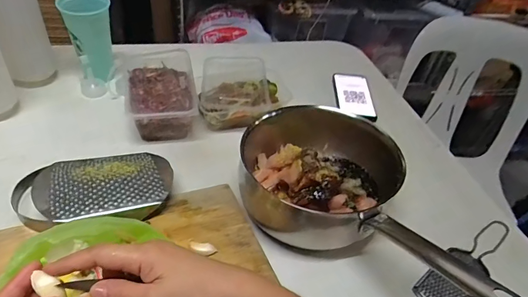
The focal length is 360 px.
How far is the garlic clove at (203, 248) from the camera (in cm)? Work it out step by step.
Opposite edges: (189, 247), (217, 250)
Physical span parallel to the image plane ≈ 3.5 cm
Apparent span = sqrt((217 - 189)^2 + (250 - 247)^2) = 28 px
Distance from the camera = focal length * physical span / apparent span = 360 * 3.5 / 28 = 45.0 cm
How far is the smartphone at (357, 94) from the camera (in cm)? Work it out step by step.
Opposite edges: (333, 74), (375, 121)
Physical span parallel to the image plane ≈ 12.5 cm
Apparent span = sqrt((375 - 333)^2 + (121 - 74)^2) = 63 px
Distance from the camera = focal length * physical span / apparent span = 360 * 12.5 / 63 = 71.4 cm
